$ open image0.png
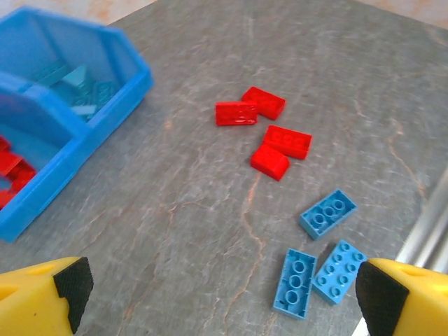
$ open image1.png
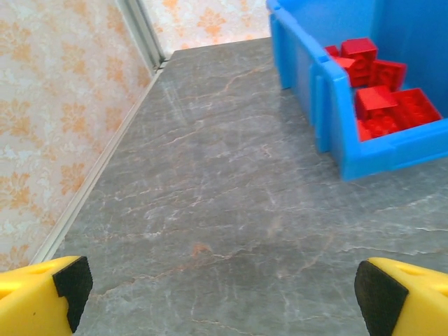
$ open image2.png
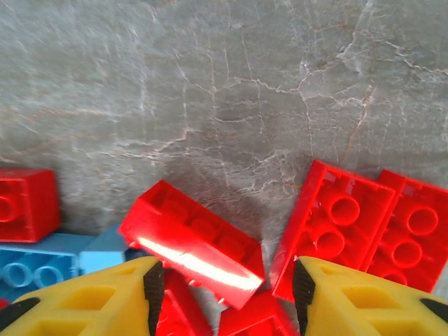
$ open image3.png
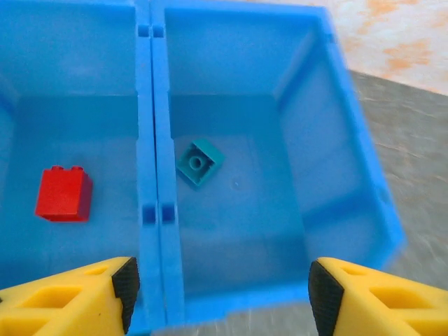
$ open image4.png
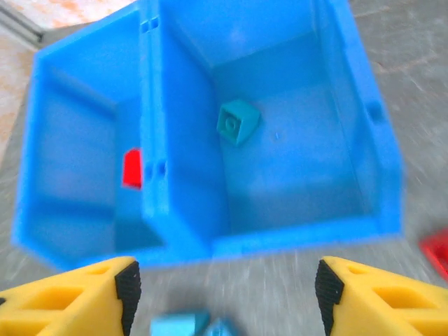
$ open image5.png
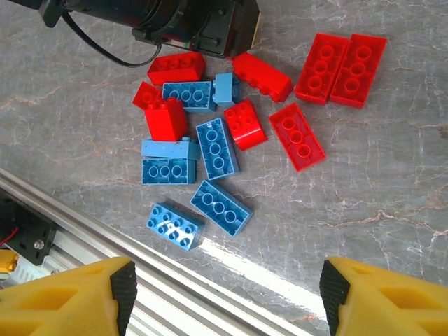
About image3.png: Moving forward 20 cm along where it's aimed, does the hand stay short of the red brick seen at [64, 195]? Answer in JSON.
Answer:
{"estimate": false}
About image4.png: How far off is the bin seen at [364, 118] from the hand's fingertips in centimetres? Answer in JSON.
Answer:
{"estimate_cm": 12.4}
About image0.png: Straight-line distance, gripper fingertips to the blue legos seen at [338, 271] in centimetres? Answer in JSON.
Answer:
{"estimate_cm": 24.6}
